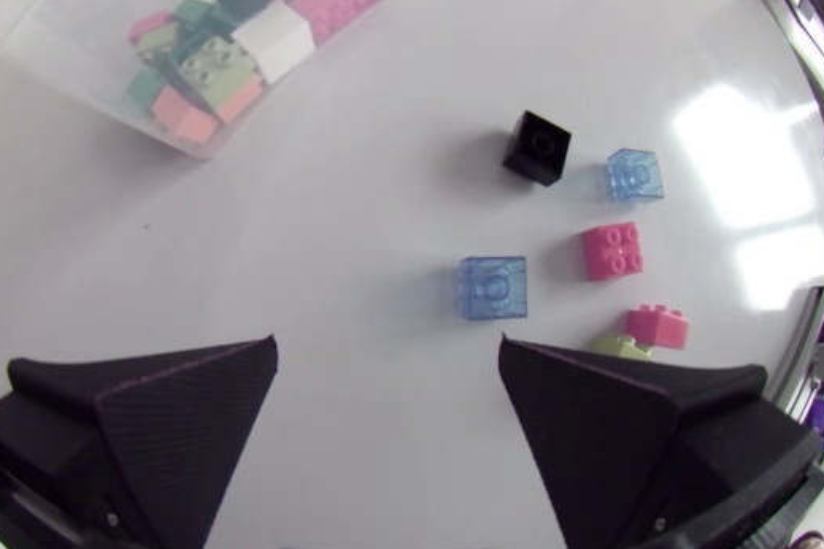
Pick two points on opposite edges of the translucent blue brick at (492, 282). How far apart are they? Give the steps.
True span ~ 3.0 cm
Edge pixels: (492, 257), (492, 318)
Span in pixels = 318 - 257 = 61 px
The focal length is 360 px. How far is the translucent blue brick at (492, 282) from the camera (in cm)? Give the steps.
Distance from the camera = focal length * true span / span in pixels = 360 * 3.0 / 61 = 17.7 cm
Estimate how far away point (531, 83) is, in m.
0.21
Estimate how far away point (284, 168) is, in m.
0.20
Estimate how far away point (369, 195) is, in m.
0.20
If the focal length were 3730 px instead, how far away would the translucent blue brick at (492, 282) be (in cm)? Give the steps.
Distance from the camera = focal length * true span / span in pixels = 3730 * 3.0 / 61 = 183.4 cm
